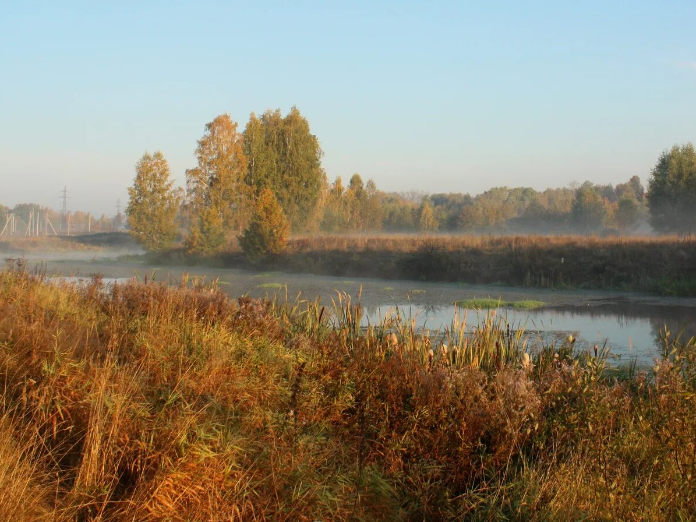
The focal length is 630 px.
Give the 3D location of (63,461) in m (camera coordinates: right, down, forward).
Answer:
(-1.82, 1.28, 4.08)

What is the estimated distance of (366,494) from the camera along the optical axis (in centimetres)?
419

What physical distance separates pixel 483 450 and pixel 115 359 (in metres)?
2.98

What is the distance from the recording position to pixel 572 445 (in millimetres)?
4984

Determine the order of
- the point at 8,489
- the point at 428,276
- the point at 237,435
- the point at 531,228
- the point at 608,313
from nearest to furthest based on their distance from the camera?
the point at 8,489 < the point at 237,435 < the point at 608,313 < the point at 428,276 < the point at 531,228

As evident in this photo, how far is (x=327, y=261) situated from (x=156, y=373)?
2833cm

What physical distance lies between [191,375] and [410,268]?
2494cm

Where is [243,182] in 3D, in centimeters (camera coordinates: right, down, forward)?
(-784, -593, 4767)

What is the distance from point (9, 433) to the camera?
160 inches

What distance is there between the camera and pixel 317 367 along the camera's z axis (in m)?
5.97

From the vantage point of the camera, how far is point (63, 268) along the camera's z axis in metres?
26.1

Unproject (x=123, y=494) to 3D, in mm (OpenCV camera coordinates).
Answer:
(-1291, 1343, 3652)

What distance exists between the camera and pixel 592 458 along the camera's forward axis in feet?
15.4

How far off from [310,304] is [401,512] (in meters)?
5.41

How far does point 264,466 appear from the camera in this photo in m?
4.09

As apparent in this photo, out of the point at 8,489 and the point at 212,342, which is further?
the point at 212,342

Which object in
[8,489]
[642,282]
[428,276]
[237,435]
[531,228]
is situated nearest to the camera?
[8,489]

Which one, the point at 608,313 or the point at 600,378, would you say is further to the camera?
the point at 608,313

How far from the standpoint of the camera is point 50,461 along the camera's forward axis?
3.94 m

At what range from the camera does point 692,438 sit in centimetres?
462

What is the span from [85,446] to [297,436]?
56.7 inches

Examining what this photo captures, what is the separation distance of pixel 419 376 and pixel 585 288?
20.6 m

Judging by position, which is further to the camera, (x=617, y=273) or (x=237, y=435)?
(x=617, y=273)
